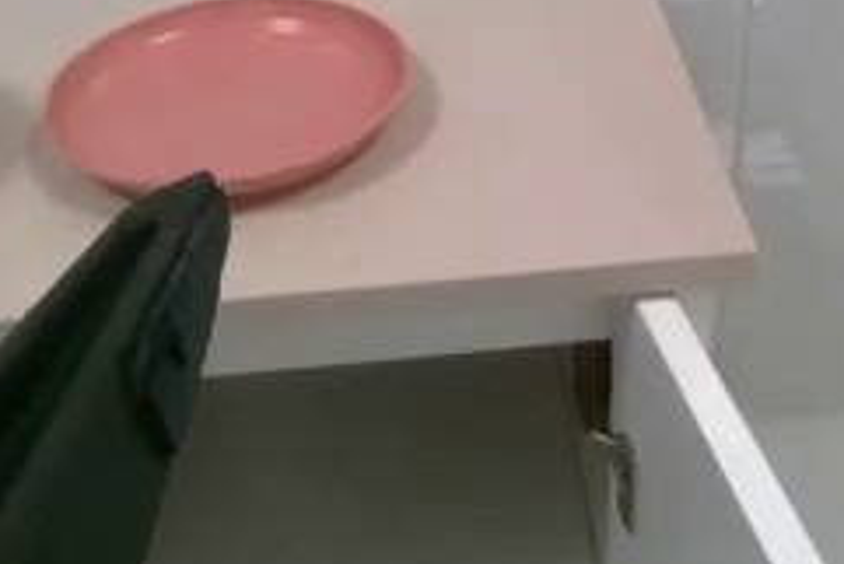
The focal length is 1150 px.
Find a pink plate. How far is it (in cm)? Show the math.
Pixel: (246, 85)
Opposite edges: (50, 96), (400, 96)
Size in the image = 400 − 50 = 350 px
True size ≈ 16.2 cm
Distance = focal length × true size ÷ size in the image = 1150 × 16.2 ÷ 350 = 53.2 cm
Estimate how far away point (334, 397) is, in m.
0.85
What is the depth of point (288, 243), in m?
0.46
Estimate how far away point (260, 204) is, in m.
0.48
